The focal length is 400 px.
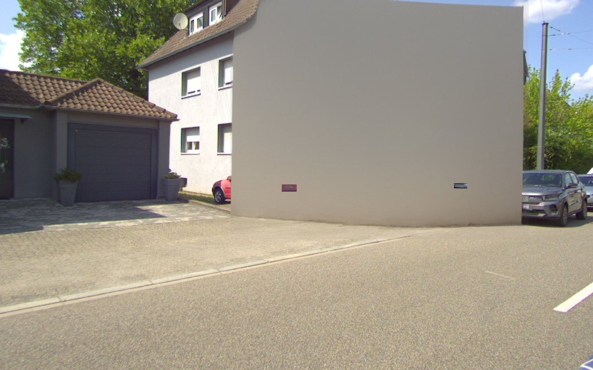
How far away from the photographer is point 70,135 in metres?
11.9

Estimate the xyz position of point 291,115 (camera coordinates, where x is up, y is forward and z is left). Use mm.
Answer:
(2821, 16800, 233)

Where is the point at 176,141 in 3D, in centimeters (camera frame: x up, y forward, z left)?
(217, 2042, 622)

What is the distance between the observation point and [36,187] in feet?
38.9

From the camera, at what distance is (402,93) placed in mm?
22986

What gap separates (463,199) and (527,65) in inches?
764

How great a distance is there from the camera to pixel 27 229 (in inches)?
308

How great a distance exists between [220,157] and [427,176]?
1320 centimetres

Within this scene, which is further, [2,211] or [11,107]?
[11,107]

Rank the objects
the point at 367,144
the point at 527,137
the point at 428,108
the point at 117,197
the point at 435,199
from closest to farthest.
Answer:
1. the point at 117,197
2. the point at 435,199
3. the point at 367,144
4. the point at 428,108
5. the point at 527,137

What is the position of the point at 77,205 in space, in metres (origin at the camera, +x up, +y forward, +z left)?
(-0.61, 11.51, 6.46)

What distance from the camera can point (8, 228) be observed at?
25.8 feet

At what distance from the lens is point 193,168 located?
19.2 m

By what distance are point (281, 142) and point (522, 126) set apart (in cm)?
2279

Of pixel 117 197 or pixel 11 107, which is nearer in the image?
pixel 11 107

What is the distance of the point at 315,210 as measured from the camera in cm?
1327

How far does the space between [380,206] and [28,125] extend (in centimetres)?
1176

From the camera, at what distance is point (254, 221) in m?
10.4

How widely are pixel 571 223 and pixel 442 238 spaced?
5.62 m

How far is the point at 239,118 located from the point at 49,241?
10.2 metres

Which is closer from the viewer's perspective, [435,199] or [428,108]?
[435,199]

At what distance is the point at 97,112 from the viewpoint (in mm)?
12099

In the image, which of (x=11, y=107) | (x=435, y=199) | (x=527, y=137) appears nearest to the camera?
(x=11, y=107)
